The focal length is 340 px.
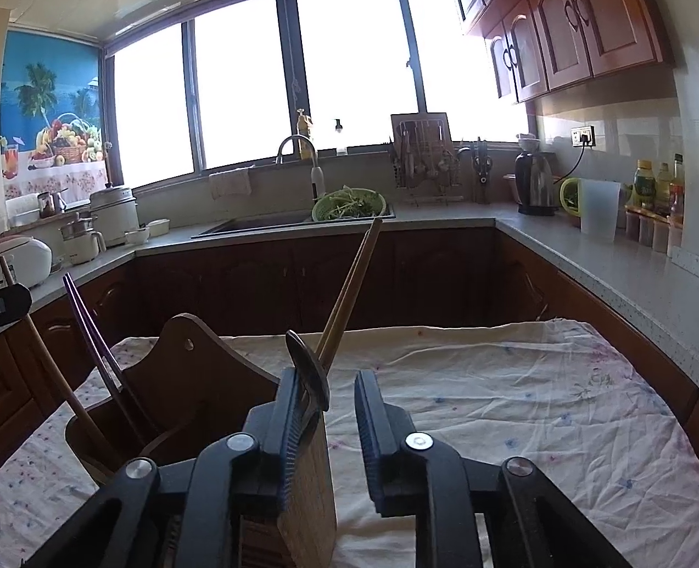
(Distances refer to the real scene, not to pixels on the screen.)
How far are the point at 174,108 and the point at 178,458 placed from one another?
7.211 feet

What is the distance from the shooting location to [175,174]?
1836mm

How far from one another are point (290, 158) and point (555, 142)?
1384mm

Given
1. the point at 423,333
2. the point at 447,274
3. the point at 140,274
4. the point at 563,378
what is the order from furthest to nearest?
the point at 140,274
the point at 447,274
the point at 423,333
the point at 563,378

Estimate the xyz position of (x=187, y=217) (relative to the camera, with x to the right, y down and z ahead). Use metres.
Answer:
(-0.903, -0.382, 1.721)

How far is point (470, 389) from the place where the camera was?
1.158 ft

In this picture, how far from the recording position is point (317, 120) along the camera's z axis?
1672 mm

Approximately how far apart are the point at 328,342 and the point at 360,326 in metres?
1.110

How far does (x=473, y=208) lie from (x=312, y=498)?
130.1 centimetres

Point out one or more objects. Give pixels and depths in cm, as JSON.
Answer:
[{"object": "metal spoon", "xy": [308, 372], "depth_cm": 12.1}]

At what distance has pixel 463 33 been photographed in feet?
4.442

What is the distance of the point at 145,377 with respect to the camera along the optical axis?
178mm

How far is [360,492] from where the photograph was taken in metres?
0.243

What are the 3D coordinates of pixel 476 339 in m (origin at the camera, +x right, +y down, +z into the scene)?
(0.171, 0.073, 0.428)

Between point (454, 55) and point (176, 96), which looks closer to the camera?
point (454, 55)

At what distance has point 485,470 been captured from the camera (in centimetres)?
6.9

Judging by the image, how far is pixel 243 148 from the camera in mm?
1778

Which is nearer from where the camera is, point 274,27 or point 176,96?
point 274,27
